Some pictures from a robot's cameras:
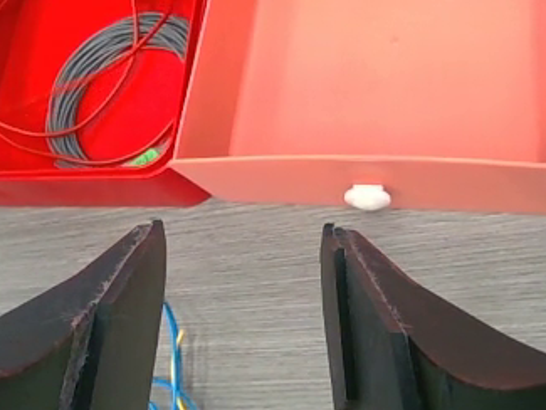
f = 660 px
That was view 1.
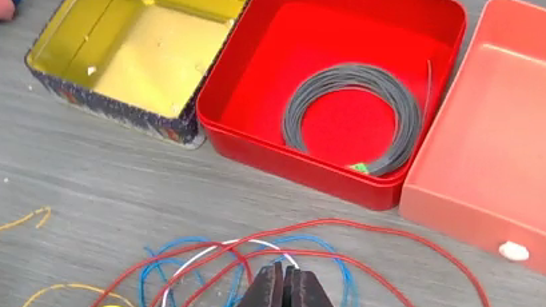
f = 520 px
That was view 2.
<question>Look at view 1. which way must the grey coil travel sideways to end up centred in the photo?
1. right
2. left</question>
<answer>1. right</answer>
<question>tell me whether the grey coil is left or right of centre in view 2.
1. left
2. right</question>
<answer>2. right</answer>
